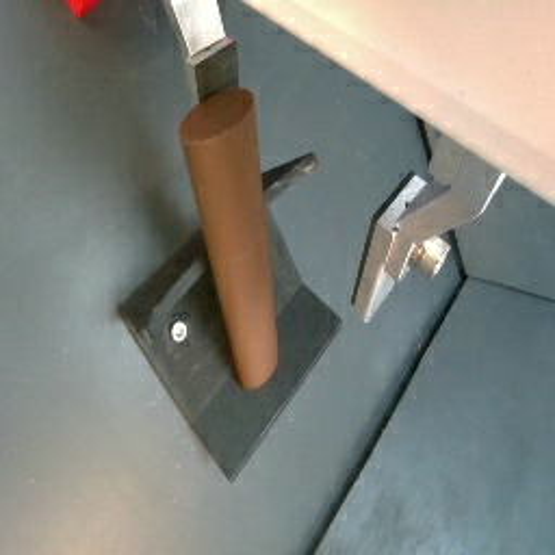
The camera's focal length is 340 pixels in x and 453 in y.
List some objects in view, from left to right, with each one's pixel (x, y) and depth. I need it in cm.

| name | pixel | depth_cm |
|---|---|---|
| black plastic stand | [176, 319] | 22.3 |
| brown cylinder | [220, 135] | 12.5 |

